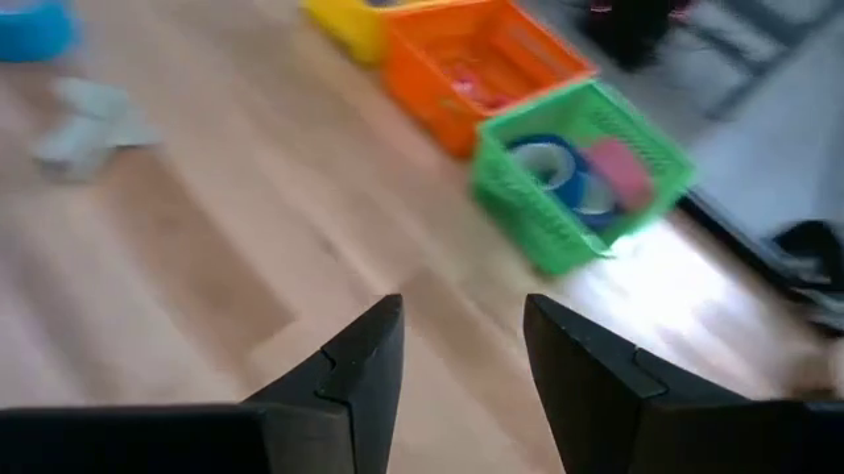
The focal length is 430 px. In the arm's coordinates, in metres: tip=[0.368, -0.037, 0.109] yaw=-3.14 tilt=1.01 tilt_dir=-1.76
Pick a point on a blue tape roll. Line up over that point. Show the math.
Blue tape roll: pixel (549, 161)
Going straight down, the gripper lands at: (379, 418)
Offset right in the picture ≈ 0.099 m
Offset up in the picture ≈ 0.169 m
Picture right, in the arm's axes = (cos(yaw), sin(yaw)) = (cos(-3.14), sin(-3.14)) = (-1.000, -0.002)
Picture up, in the arm's axes = (-sin(yaw), cos(yaw)) = (0.002, -1.000)
Move = offset right × picture right + offset up × picture up = 0.099 × (-1.000, -0.002) + 0.169 × (0.002, -1.000) = (-0.099, -0.169) m
Goal = tip + move = (0.368, -0.037) + (-0.099, -0.169) = (0.269, -0.206) m
Distance to move = √((-0.099)² + (-0.169)²) = 0.196 m
Lined up to begin with (within 0.02 m)? 0.196 ≥ 0.02, so no
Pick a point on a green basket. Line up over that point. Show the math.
Green basket: pixel (580, 184)
Going straight down, the gripper lands at: (379, 418)
Offset right in the picture ≈ 0.114 m
Offset up in the picture ≈ 0.143 m
Picture right, in the arm's axes = (cos(yaw), sin(yaw)) = (cos(-3.14), sin(-3.14)) = (-1.000, -0.002)
Picture up, in the arm's axes = (-sin(yaw), cos(yaw)) = (0.002, -1.000)
Move = offset right × picture right + offset up × picture up = 0.114 × (-1.000, -0.002) + 0.143 × (0.002, -1.000) = (-0.114, -0.143) m
Goal = tip + move = (0.368, -0.037) + (-0.114, -0.143) = (0.254, -0.180) m
Distance to move = √((-0.114)² + (-0.143)²) = 0.183 m
Lined up to begin with (within 0.02 m)? 0.183 ≥ 0.02, so no
